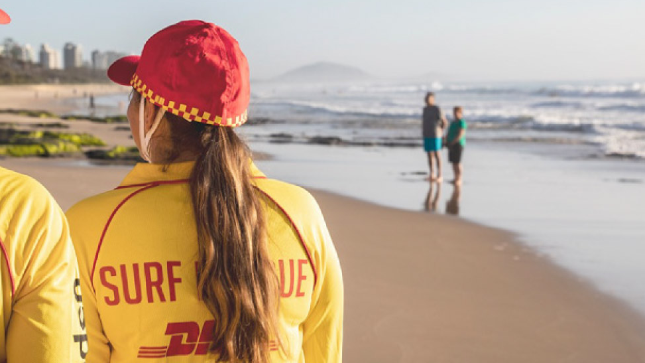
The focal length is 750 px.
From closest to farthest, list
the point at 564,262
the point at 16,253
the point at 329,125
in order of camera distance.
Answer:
the point at 16,253 < the point at 564,262 < the point at 329,125

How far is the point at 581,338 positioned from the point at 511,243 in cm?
330

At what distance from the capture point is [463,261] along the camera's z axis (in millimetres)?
8596

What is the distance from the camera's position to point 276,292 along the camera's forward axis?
1931 millimetres

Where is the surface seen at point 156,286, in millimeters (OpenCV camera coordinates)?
(-417, 264, 1873)

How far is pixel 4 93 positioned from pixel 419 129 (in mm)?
55380

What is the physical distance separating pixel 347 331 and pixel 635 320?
2.48 m

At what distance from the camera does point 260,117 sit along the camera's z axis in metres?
37.7

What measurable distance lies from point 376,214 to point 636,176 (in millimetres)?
7294

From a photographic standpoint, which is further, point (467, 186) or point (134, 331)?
point (467, 186)

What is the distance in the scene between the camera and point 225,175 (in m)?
1.89

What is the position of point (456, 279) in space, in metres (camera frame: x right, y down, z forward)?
(1.30, 0.97, 7.82)

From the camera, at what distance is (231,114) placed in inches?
77.8

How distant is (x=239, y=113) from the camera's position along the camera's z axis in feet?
6.62

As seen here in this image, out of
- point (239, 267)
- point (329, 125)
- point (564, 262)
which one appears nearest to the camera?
point (239, 267)

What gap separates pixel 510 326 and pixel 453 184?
8387 mm

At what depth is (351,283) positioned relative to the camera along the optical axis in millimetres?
7519

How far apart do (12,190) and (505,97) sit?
203 feet

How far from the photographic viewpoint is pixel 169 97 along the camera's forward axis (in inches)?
76.2

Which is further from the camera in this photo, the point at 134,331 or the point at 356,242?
the point at 356,242

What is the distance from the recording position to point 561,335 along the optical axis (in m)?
6.35

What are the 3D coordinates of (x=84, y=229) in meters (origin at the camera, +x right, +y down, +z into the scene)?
(-0.61, 0.12, 1.89)
